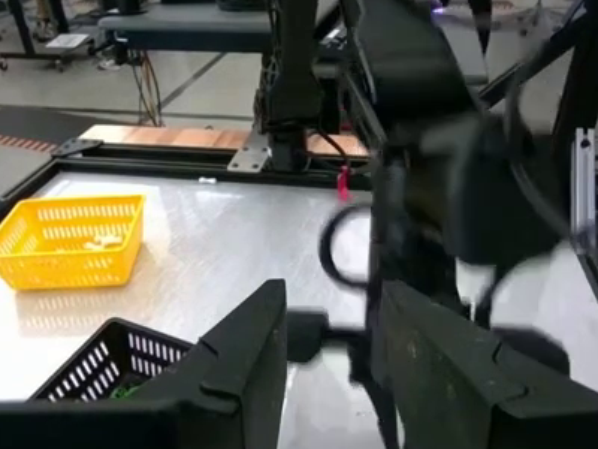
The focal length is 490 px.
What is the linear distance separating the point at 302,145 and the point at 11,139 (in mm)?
2865

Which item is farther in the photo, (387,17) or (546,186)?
(387,17)

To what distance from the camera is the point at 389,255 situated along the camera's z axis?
0.29 meters

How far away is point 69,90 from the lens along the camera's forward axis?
141.59 inches

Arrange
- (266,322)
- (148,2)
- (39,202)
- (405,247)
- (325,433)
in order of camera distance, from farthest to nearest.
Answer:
(148,2)
(39,202)
(325,433)
(405,247)
(266,322)

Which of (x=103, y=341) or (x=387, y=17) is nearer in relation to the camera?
(x=387, y=17)

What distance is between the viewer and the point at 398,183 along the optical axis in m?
0.27

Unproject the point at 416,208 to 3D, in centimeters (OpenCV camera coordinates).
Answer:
(6.2, -0.8, 25.6)

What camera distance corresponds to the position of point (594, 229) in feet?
1.83

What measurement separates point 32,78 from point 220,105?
1.80 m

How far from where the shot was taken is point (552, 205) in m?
0.23

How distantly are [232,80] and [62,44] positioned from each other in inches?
65.46

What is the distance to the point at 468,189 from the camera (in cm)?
22.7

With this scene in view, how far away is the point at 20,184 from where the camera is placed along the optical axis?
27.27 inches

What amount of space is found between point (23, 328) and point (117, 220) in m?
0.16

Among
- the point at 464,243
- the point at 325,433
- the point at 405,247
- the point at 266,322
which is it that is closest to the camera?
the point at 266,322

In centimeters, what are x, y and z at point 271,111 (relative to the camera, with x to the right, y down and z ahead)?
(-3.6, -14.5, 62.2)

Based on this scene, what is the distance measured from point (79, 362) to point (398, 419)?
9.73 inches

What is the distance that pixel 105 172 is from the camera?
2.420ft

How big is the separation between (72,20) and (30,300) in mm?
4876

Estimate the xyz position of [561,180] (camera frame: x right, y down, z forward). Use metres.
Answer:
(0.329, -0.055, 0.608)

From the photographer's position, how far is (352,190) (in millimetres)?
672

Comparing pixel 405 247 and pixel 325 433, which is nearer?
pixel 405 247
